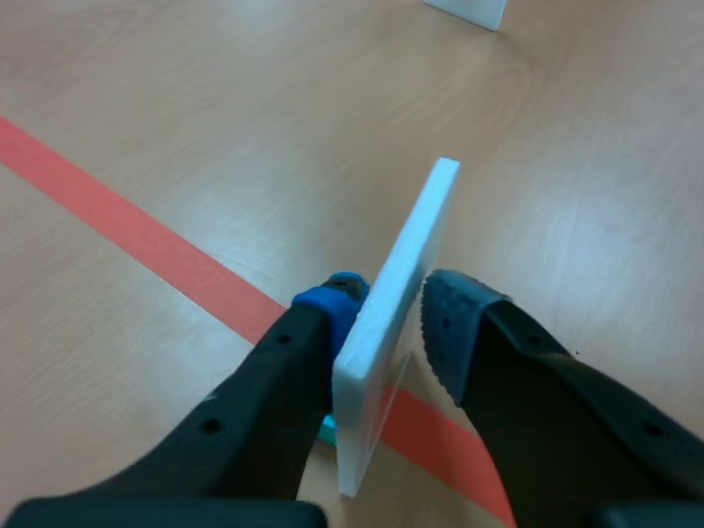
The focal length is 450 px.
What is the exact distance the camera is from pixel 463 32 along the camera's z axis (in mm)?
306

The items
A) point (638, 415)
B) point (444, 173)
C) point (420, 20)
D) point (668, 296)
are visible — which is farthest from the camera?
point (420, 20)

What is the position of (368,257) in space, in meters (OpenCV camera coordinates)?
(0.007, -0.003, 0.191)

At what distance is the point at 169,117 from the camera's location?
228 millimetres

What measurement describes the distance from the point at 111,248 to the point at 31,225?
3.6cm

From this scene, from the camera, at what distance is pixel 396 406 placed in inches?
6.17

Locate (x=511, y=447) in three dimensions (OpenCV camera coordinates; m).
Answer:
(0.033, 0.038, 0.090)

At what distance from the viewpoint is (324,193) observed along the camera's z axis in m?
0.208

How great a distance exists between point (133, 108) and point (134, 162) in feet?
0.128

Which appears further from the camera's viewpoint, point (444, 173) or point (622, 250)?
point (622, 250)

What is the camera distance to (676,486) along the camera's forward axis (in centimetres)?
5.4

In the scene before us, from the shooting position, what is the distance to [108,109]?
0.746 ft

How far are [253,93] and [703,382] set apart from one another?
0.810ft

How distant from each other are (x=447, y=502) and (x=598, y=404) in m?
0.092

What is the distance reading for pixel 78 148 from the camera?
211 millimetres

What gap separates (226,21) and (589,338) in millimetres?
269

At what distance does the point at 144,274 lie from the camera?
17.8 centimetres

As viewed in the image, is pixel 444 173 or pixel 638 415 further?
pixel 444 173

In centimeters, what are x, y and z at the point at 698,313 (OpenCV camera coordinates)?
(15.2, 2.2, 19.1)

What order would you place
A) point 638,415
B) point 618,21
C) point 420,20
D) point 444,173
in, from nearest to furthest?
point 638,415, point 444,173, point 420,20, point 618,21

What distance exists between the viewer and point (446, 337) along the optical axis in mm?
113

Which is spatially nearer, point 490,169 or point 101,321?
point 101,321

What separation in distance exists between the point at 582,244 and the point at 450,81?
4.97 inches
